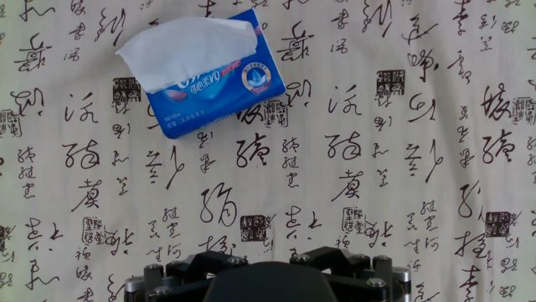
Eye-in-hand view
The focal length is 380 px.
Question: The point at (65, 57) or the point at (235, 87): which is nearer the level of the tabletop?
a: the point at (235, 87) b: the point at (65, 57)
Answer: b

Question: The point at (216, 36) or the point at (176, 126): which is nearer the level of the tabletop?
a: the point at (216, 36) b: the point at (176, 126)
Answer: b

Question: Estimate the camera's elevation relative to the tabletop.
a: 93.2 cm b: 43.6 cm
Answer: b

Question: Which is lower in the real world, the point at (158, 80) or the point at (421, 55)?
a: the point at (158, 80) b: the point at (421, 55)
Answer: b

